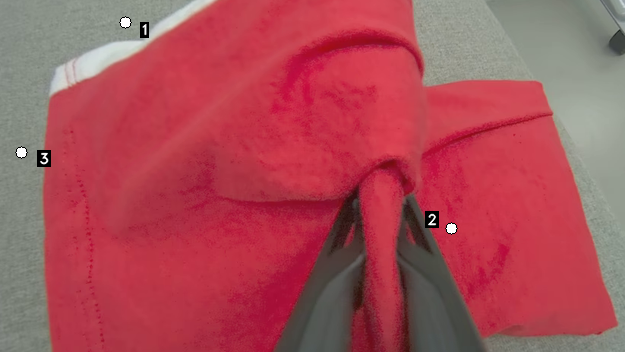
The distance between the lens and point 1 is 0.264 meters.
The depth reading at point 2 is 0.172 meters.
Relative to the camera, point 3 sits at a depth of 0.224 meters.
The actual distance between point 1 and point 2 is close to 0.248 meters.
